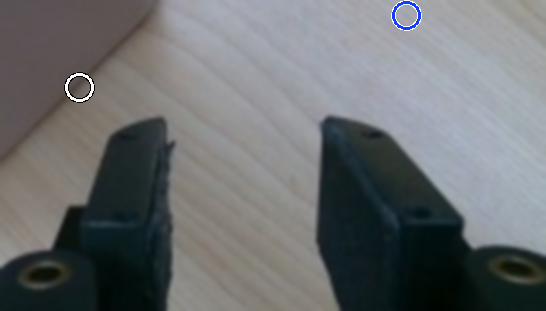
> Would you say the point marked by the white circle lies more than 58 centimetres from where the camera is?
No
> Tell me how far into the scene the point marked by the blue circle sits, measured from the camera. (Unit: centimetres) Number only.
26.5
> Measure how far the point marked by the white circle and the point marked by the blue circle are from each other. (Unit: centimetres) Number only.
13.8
